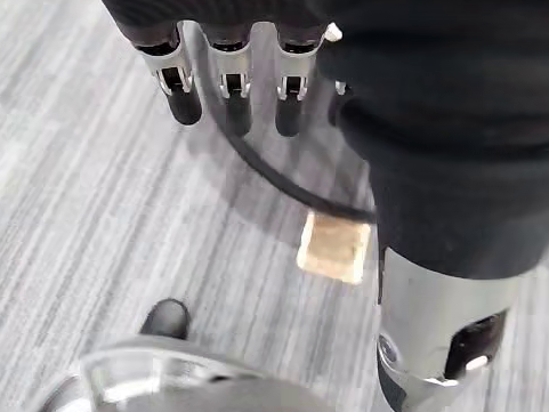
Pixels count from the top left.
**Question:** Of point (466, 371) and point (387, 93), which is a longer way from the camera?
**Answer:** Point (466, 371).

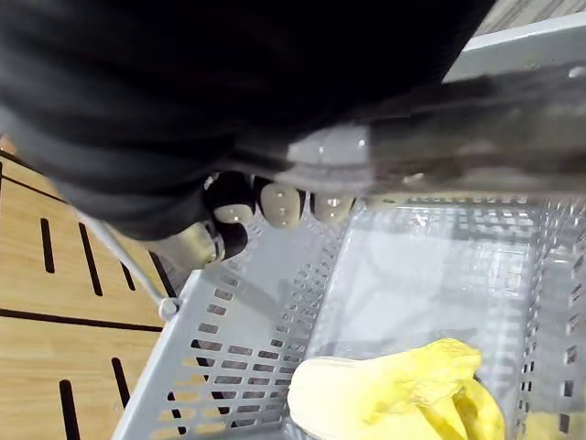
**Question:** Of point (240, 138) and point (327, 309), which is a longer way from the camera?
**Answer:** Point (327, 309).

